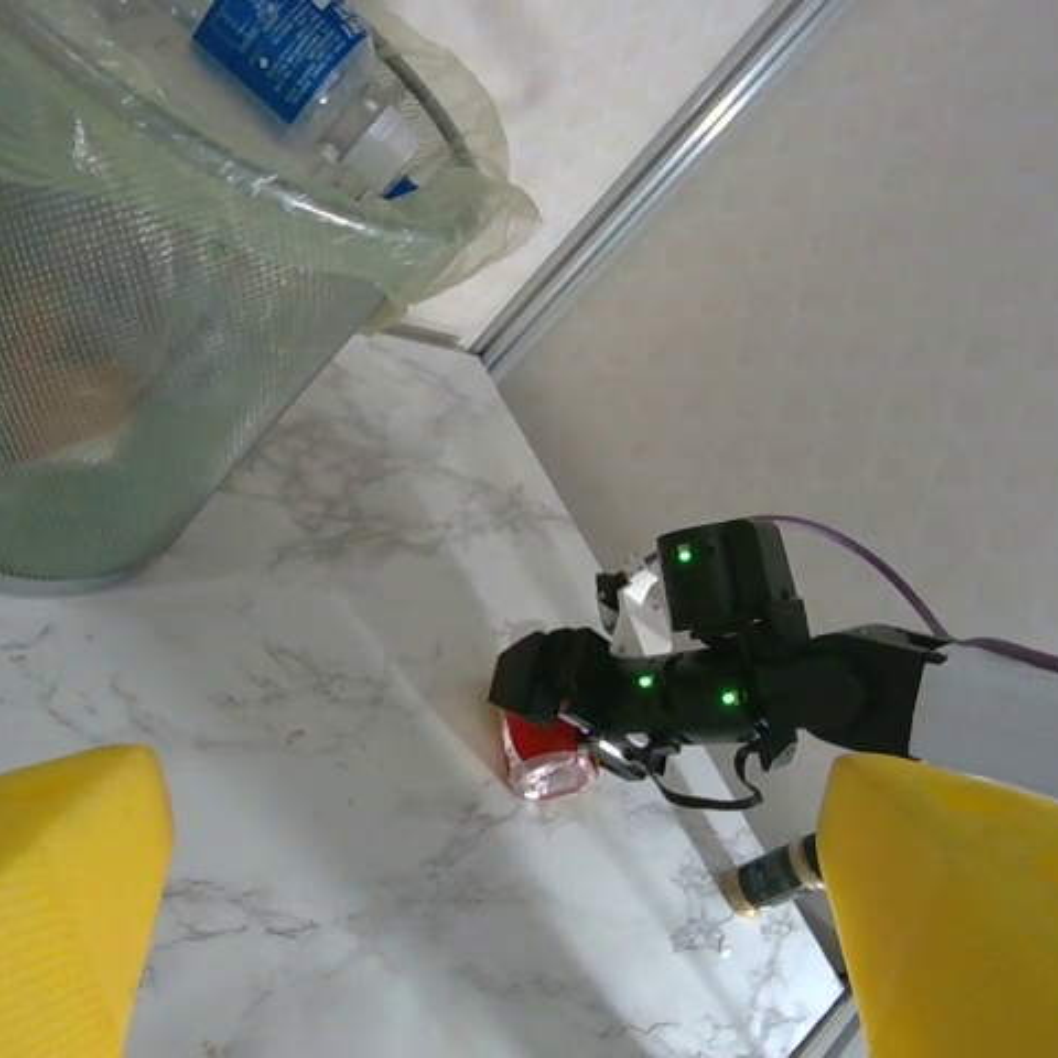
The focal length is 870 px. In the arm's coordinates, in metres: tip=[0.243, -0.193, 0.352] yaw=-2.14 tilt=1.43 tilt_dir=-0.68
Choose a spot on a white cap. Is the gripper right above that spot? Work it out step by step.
White cap: at (389, 144)
Going straight down, the gripper lands: below the picture
Offset right in the picture ~ -0.022 m
Offset up in the picture ~ 0.317 m
Picture right, in the arm's axes = (cos(yaw), sin(yaw)) = (cos(-2.14), sin(-2.14)) = (-0.539, -0.842)
Picture up, in the arm's axes = (-sin(yaw), cos(yaw)) = (0.842, -0.539)
Move = offset right * picture right + offset up * picture up = -0.022 * (-0.539, -0.842) + 0.317 * (0.842, -0.539) = (0.279, -0.152) m
New position = tip + move = (0.243, -0.193) + (0.279, -0.152) = (0.522, -0.345) m
Length of the move = sqrt(0.279**2 + (-0.152)**2) = 0.318 m
Lined up (within 0.02 m)? 0.318 >= 0.02, so no
